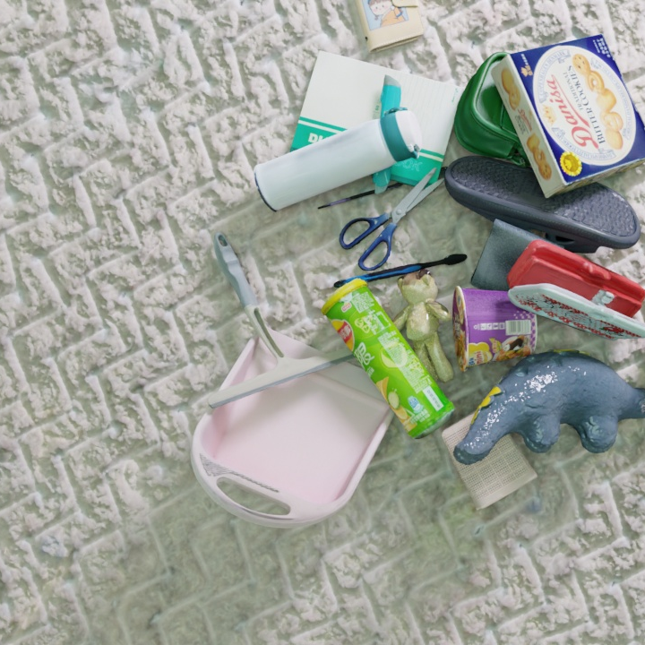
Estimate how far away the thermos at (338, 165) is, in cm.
108.8
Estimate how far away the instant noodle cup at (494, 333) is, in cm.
108.7
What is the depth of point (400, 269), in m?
1.127
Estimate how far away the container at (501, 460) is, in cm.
108.9
